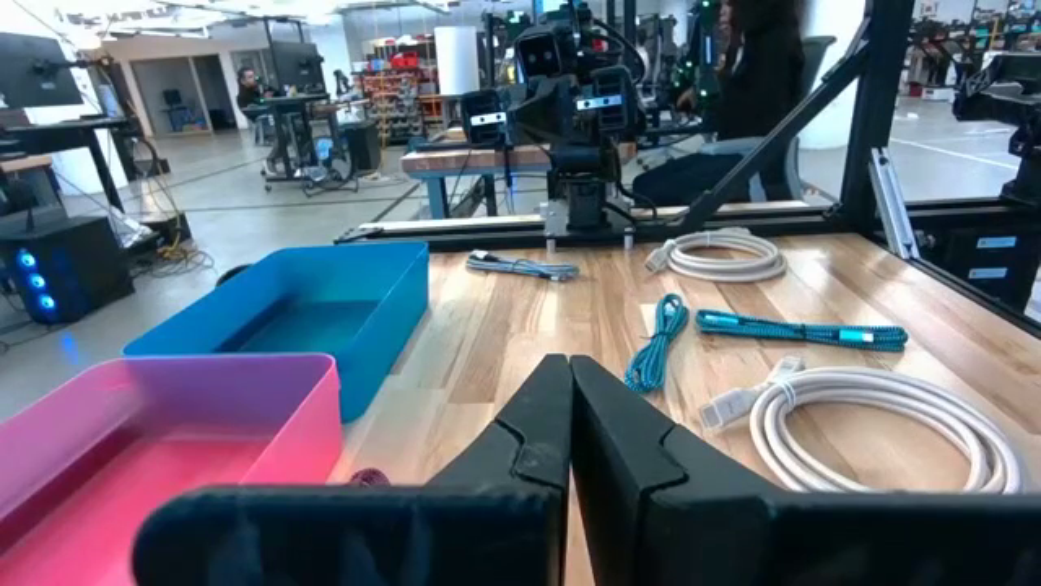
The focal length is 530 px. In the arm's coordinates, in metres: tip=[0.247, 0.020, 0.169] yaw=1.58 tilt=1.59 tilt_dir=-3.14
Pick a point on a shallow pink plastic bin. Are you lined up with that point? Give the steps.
Shallow pink plastic bin: pixel (160, 425)
Where the gripper would land if it went straight down: below the image
Offset right in the image ≈ -0.298 m
Offset up in the image ≈ 0.243 m
Image right, in the arm's axes = (cos(yaw), sin(yaw)) = (cos(1.58), sin(1.58)) = (-0.009, 1.000)
Image up, in the arm's axes = (-sin(yaw), cos(yaw)) = (-1.000, -0.009)
Move = offset right · image right + offset up · image up = -0.298 · (-0.009, 1.000) + 0.243 · (-1.000, -0.009) = (-0.240, -0.300) m
New position = tip + move = (0.247, 0.020) + (-0.240, -0.300) = (0.007, -0.280) m
Length of the move = √((-0.240)² + (-0.300)²) = 0.384 m
Lined up (within 0.02 m)? 0.384 ≥ 0.02, so no
